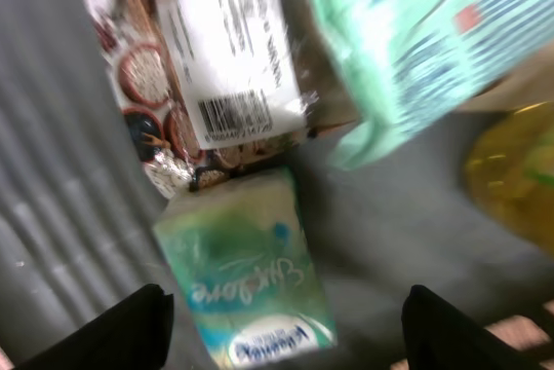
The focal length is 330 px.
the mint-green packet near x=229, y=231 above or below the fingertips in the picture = above
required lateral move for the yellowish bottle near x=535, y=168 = right
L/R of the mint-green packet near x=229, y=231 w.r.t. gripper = left
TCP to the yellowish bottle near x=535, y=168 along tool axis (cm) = 3.2
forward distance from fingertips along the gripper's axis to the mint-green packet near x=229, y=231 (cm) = 2.1
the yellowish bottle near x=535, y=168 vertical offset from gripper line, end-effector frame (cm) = 2.9 up
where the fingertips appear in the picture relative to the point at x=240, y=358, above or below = above
